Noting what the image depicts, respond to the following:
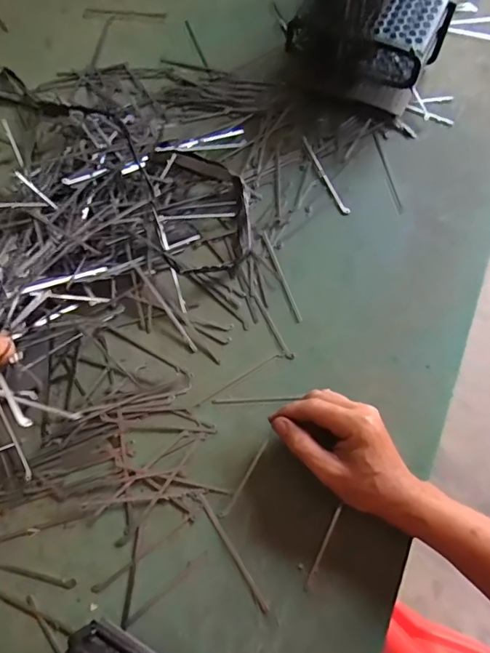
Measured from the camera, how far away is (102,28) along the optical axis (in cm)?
63.9

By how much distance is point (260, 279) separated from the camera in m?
0.501

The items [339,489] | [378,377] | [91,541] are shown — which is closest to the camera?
[339,489]

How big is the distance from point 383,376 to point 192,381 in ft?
0.597

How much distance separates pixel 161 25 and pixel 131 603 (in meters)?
0.668

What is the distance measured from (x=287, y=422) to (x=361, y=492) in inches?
3.09

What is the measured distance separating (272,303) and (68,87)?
377 mm

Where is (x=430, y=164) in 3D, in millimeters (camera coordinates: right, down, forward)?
(212, -184, 555)

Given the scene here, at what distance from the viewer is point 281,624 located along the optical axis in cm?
39.5

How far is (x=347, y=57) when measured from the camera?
0.546 meters

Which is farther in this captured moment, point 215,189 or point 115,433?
point 215,189

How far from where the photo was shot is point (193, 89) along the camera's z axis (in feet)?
1.953

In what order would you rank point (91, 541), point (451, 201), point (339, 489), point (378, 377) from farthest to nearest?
point (451, 201)
point (378, 377)
point (91, 541)
point (339, 489)

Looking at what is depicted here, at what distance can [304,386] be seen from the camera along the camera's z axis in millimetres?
462

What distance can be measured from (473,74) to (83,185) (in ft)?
1.572

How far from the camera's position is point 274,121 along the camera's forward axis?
1.865ft

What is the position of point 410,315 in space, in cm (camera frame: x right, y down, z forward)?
(16.3, -1.0, 48.1)

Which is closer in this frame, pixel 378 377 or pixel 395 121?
pixel 378 377

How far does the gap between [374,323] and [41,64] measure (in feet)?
1.716

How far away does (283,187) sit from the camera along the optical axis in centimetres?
54.1

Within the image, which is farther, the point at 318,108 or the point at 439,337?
the point at 318,108

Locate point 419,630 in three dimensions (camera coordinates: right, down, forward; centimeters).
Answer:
(28.8, 50.1, 80.2)

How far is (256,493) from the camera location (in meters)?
0.434
